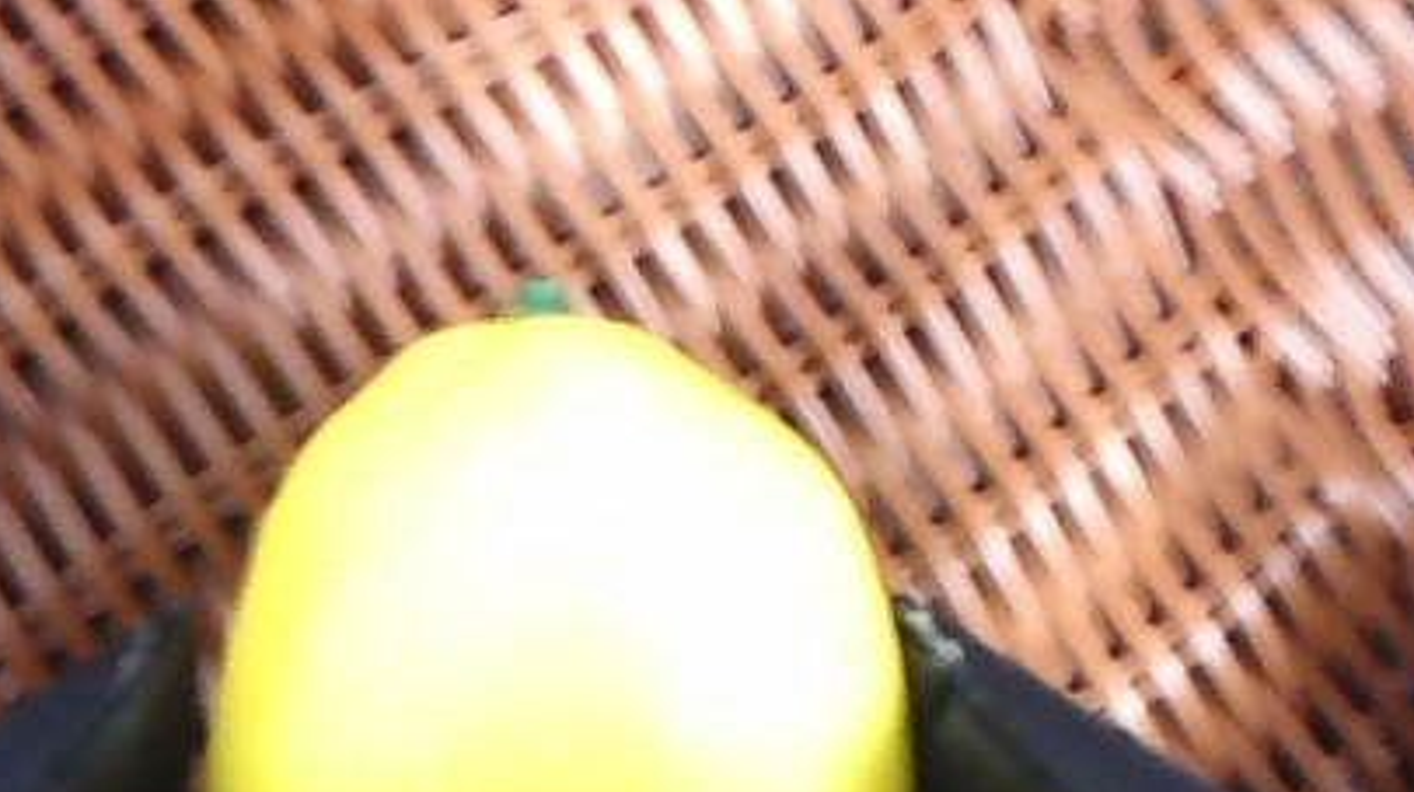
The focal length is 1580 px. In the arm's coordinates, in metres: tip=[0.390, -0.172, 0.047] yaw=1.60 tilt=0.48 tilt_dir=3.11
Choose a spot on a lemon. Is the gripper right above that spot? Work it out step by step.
Lemon: at (556, 783)
Spot straight below the gripper: (538, 654)
Offset right in the picture: about 0.001 m
Offset up in the picture: about -0.006 m
Picture right, in the arm's axes = (cos(yaw), sin(yaw)) = (cos(1.60), sin(1.60)) = (-0.029, 1.000)
Picture up, in the arm's axes = (-sin(yaw), cos(yaw)) = (-1.000, -0.029)
Move = offset right * picture right + offset up * picture up = 0.001 * (-0.029, 1.000) + (-0.006) * (-1.000, -0.029) = (0.006, 0.001) m
Goal = tip + move = (0.390, -0.172) + (0.006, 0.001) = (0.396, -0.171) m
Length of the move = sqrt(0.006^2 + 0.001^2) = 0.006 m
Lined up (within 0.02 m)? 0.006 < 0.02, so yes
